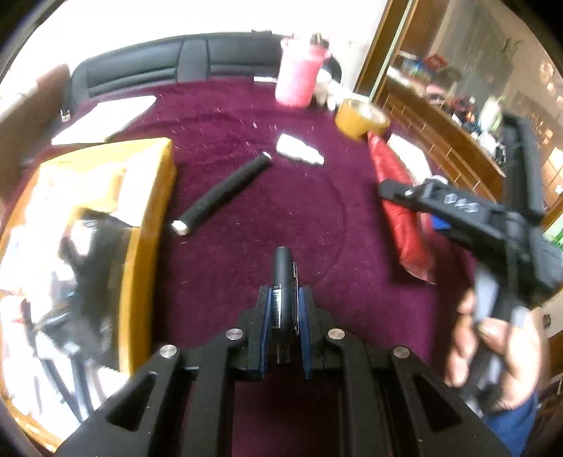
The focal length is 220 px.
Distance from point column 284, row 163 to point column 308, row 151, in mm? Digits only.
37

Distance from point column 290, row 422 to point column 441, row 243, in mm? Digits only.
294

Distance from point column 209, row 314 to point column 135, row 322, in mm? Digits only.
58

